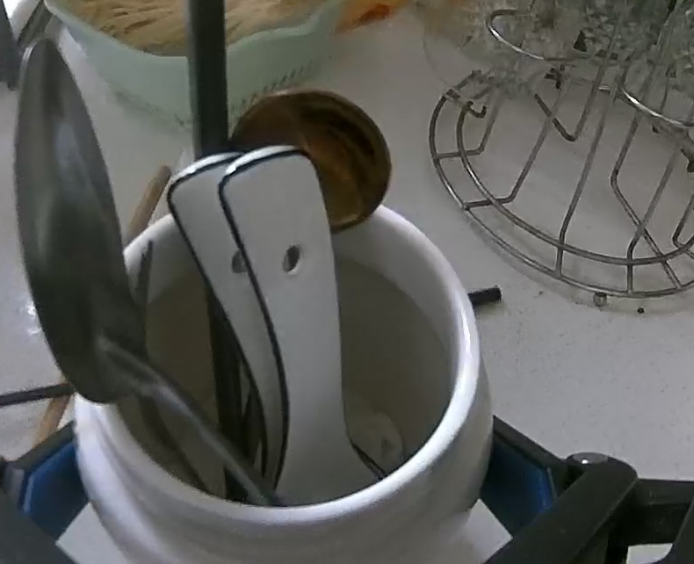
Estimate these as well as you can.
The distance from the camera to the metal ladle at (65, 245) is 7.4 cm.
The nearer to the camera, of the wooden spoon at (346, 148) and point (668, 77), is the wooden spoon at (346, 148).
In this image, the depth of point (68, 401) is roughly 23.0 cm.
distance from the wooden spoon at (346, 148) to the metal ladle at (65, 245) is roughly 5.4 cm
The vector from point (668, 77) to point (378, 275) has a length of 25.7 cm.
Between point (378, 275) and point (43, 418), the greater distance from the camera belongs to point (43, 418).
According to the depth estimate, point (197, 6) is 10.0 cm from the camera.
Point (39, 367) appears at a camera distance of 23.6 cm.
